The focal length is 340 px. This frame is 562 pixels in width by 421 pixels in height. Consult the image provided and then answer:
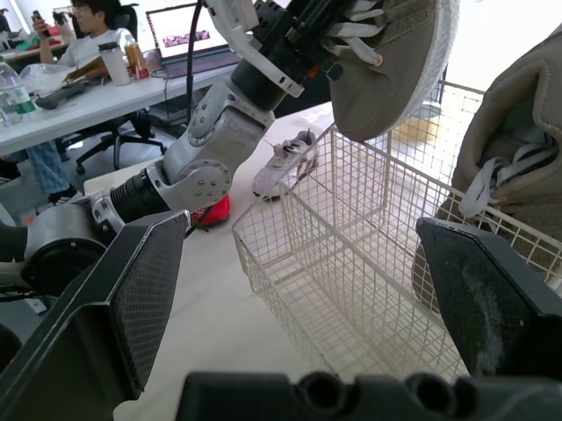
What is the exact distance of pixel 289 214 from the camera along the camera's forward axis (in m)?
0.414

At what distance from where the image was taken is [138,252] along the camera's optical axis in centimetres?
6.9

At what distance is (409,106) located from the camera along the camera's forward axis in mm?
256

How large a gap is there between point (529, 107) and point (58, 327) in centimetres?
23.0

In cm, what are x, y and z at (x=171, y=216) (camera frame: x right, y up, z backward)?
(-2.9, -0.1, -9.3)

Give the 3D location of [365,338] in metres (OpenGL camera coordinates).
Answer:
(0.091, -0.136, -0.370)

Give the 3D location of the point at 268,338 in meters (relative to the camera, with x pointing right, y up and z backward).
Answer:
(-0.014, -0.142, -0.385)

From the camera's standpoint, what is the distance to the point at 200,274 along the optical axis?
0.474m

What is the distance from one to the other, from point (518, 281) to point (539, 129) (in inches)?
6.73

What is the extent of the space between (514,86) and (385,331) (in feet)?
0.897

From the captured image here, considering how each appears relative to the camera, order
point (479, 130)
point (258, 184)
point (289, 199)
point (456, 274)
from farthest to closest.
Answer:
point (258, 184) > point (289, 199) > point (479, 130) > point (456, 274)

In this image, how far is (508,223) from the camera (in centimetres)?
21.3

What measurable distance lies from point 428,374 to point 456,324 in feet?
0.119

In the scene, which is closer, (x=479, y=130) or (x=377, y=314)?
(x=479, y=130)

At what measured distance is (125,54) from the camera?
147.3 cm

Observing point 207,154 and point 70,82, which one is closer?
point 207,154

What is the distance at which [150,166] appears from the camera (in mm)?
302

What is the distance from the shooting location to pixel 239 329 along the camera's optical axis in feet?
1.307

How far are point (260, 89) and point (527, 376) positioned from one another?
0.815 feet

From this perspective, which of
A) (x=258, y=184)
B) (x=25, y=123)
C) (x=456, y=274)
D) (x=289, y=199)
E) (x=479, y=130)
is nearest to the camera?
(x=456, y=274)

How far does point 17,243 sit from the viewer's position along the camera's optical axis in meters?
0.277

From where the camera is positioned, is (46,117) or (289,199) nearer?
(289,199)
